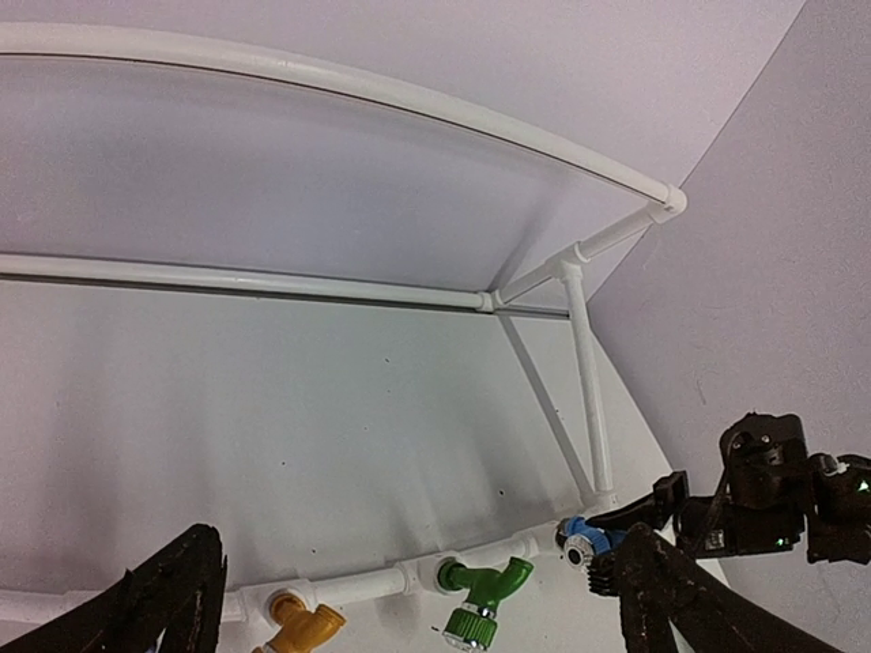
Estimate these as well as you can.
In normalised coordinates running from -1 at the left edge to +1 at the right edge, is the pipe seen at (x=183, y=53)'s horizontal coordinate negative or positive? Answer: Negative.
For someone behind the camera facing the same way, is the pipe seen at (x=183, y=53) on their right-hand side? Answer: No.
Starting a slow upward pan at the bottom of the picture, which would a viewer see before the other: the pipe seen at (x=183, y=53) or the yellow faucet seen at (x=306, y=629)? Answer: The yellow faucet.
